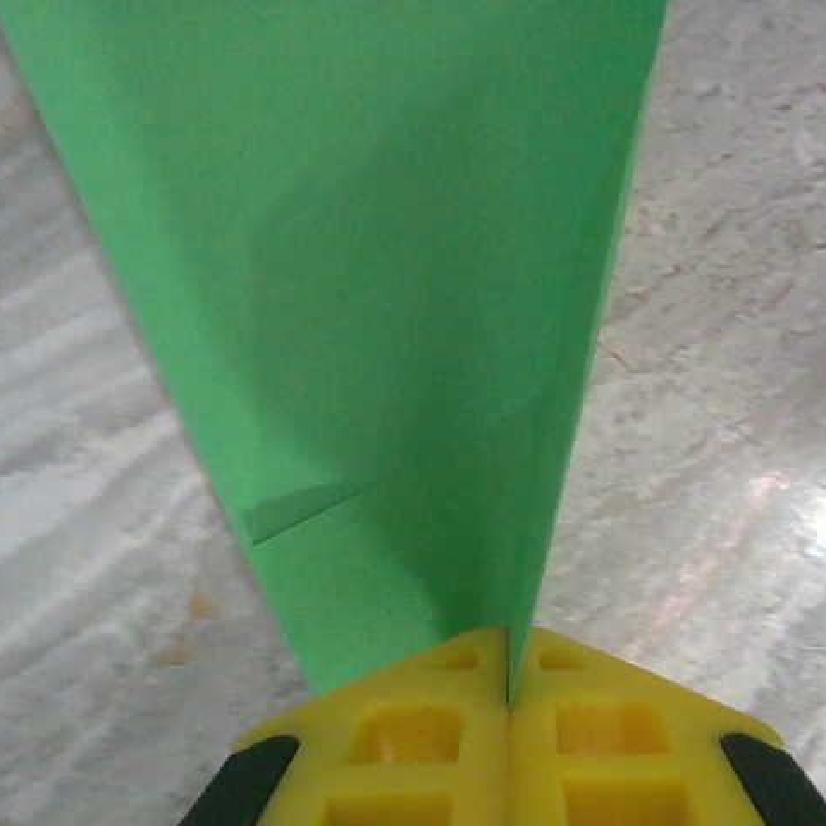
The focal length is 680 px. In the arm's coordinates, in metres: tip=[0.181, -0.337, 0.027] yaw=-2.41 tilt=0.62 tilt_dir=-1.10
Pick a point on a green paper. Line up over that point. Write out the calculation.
Green paper: at (382, 310)
Spot straight below the gripper: (491, 651)
Error right in the image: about -0.017 m
Error up in the image: about 0.051 m
Image right, in the arm's axes = (cos(yaw), sin(yaw)) = (cos(-2.41), sin(-2.41)) = (-0.744, -0.668)
Image up, in the arm's axes = (-sin(yaw), cos(yaw)) = (0.668, -0.744)
Move = error right * image right + error up * image up = -0.017 * (-0.744, -0.668) + 0.051 * (0.668, -0.744) = (0.047, -0.027) m
Goal = tip + move = (0.181, -0.337) + (0.047, -0.027) = (0.228, -0.364) m
Distance to move = sqrt(0.047^2 + (-0.027)^2) = 0.054 m
Already lined up (within 0.02 m)? 0.054 >= 0.02, so no
